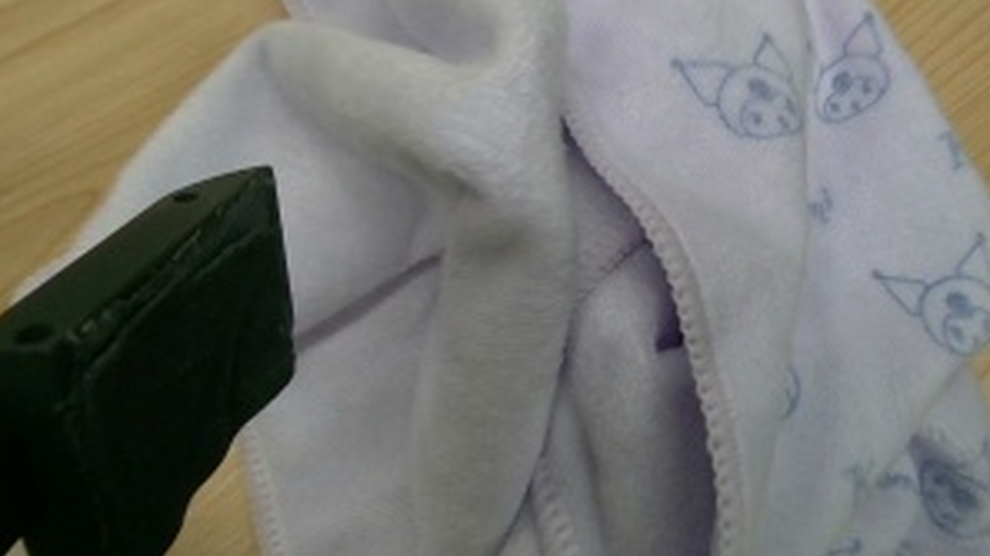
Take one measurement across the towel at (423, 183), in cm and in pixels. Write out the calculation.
True span ≈ 19.8 cm
Edges: (118, 183), (981, 183)
Span in the image = 981 − 118 = 863 px
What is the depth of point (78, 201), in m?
0.192
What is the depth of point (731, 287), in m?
0.126
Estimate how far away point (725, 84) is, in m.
0.148
